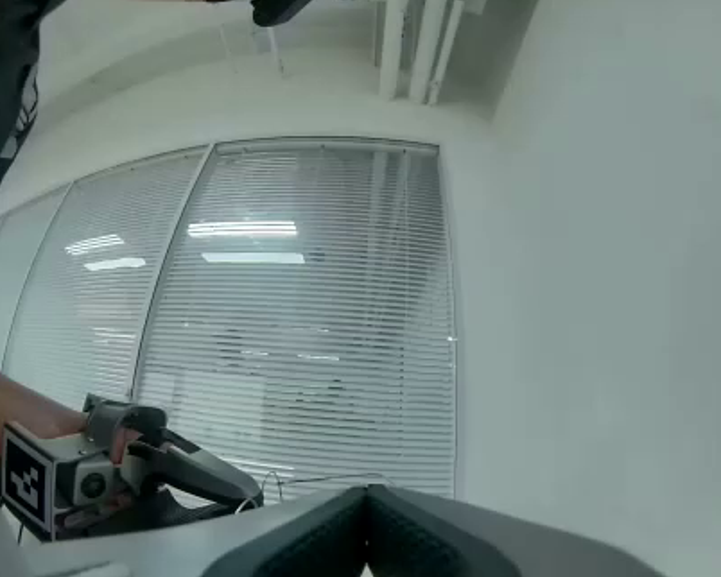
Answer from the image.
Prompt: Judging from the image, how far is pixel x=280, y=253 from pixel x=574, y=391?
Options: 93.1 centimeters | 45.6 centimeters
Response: 93.1 centimeters

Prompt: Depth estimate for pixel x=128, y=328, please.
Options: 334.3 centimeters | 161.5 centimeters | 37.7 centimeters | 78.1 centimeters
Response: 78.1 centimeters

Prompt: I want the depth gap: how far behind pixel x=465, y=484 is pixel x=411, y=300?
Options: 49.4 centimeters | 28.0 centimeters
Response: 28.0 centimeters

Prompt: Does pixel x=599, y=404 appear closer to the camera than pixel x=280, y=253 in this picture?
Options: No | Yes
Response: Yes

